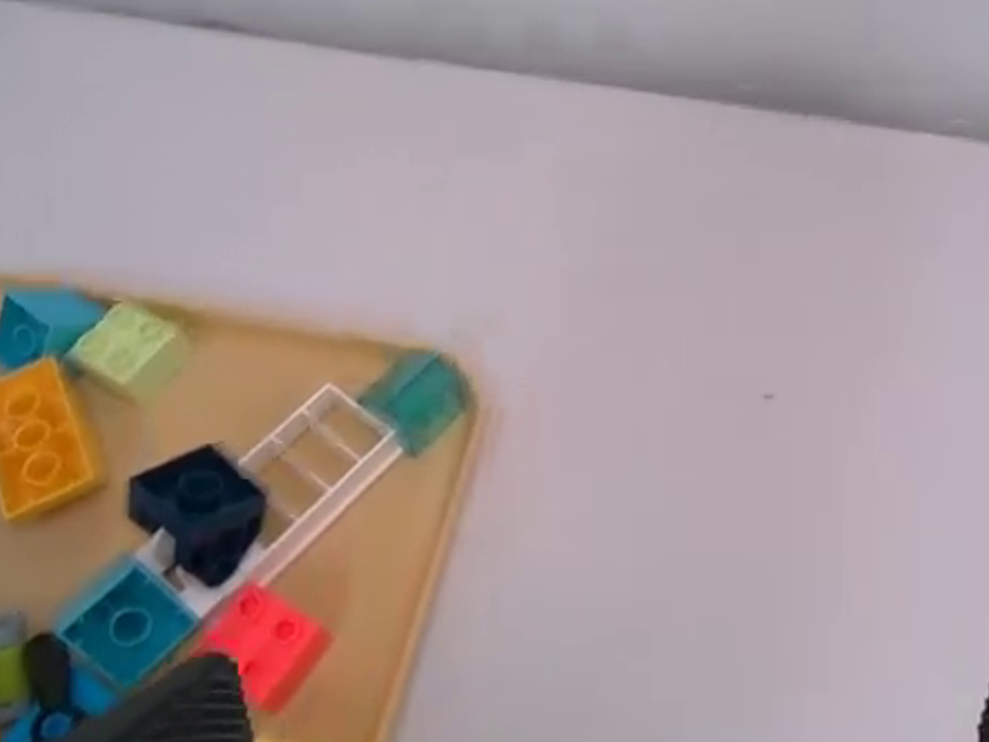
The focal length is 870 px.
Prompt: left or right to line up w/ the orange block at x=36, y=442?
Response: That's left.

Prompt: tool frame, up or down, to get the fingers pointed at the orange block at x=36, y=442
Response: You'd move down.

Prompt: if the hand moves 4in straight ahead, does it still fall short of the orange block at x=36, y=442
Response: yep

